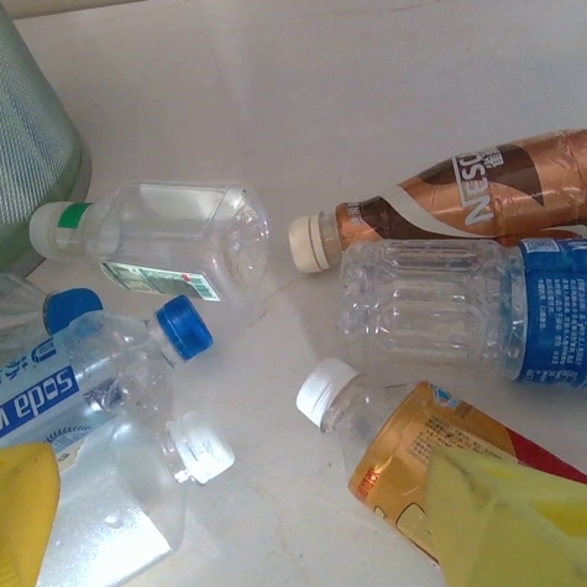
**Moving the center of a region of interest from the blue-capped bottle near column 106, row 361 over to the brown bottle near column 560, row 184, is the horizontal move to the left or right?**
Right

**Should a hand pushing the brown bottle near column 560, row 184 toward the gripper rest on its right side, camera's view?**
Yes

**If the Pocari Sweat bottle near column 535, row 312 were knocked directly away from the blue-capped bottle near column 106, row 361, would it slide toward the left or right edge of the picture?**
Right

